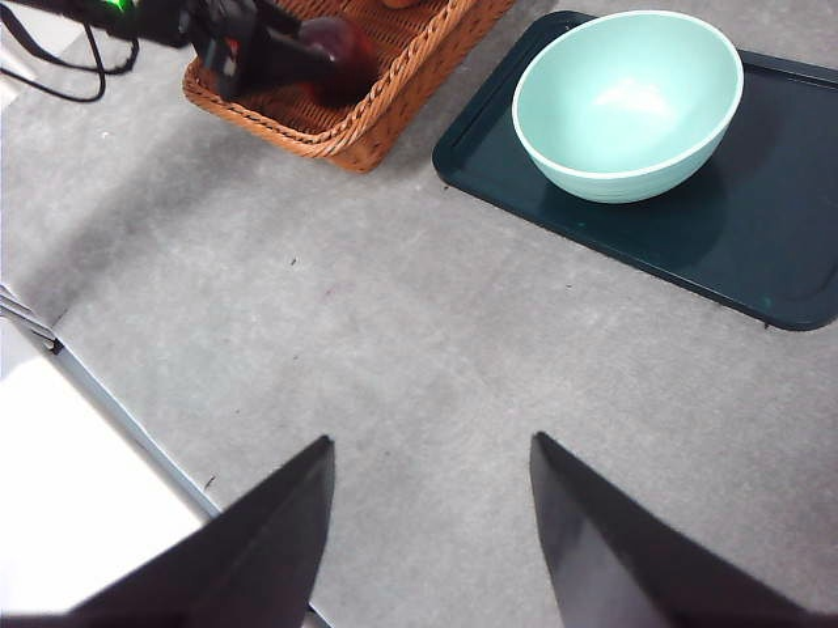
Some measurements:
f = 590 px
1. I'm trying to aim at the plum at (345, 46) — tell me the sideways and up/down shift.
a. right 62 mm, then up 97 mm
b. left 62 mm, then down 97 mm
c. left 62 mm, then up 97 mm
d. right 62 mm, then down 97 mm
c
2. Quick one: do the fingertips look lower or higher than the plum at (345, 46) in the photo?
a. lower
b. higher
a
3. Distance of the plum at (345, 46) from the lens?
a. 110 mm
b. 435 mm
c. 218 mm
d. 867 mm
b
